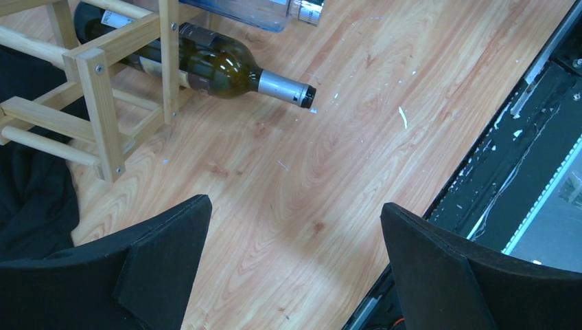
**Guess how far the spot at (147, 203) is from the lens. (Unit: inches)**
17.2 inches from the camera.

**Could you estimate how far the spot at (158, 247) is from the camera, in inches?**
It's roughly 3.8 inches from the lens.

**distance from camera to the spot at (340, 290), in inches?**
The spot at (340, 290) sits about 17.1 inches away.

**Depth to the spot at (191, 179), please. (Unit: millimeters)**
Estimated at 439 millimeters.

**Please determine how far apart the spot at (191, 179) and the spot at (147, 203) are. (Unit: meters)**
That's roughly 0.075 meters.

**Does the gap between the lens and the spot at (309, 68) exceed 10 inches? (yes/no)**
yes

